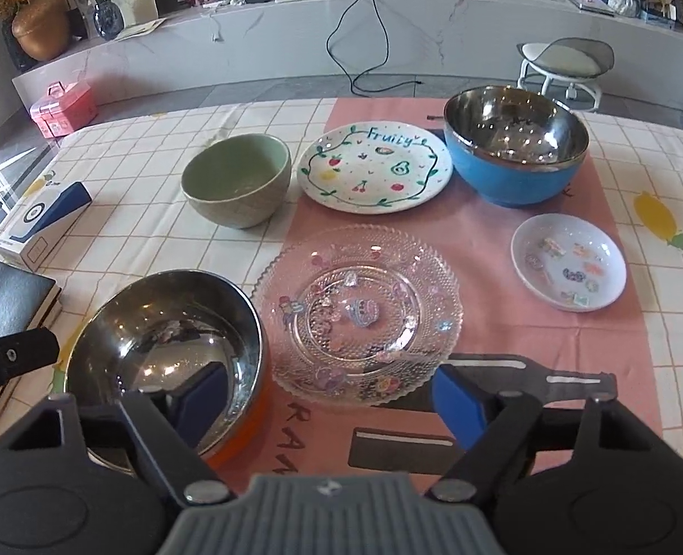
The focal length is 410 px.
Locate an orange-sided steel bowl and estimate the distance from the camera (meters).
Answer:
[170, 340], 0.239 meters

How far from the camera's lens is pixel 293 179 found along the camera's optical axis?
392 mm

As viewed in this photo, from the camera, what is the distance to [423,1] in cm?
112.1

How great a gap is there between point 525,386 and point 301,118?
36.8 centimetres

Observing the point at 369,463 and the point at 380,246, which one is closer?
the point at 369,463

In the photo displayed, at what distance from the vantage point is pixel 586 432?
0.233 feet

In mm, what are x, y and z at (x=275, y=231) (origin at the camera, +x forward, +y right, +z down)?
(351, -55, -38)

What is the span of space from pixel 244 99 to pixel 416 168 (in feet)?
3.90

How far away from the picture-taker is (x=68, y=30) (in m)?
1.47

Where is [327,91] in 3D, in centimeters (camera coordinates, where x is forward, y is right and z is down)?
(131.7, -4.5, -62.0)

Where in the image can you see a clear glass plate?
(357, 307)

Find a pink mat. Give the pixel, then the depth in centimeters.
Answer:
[534, 351], 25.3 centimeters

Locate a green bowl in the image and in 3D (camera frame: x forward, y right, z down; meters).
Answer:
(237, 177), at (0.369, -0.094, -0.090)

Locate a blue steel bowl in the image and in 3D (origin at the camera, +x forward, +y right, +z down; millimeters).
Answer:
[516,144], at (328, 150, -113)

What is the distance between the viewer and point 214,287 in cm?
23.3

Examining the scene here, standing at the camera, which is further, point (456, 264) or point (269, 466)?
point (456, 264)

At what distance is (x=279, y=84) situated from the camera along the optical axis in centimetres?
140.7

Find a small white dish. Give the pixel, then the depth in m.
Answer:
[569,262], 0.289 m

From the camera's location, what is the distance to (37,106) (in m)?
1.40

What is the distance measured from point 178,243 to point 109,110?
64.45 inches

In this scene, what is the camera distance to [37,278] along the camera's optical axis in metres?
0.32

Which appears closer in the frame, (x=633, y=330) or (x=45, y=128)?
(x=633, y=330)

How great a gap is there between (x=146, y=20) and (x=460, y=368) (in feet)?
6.10
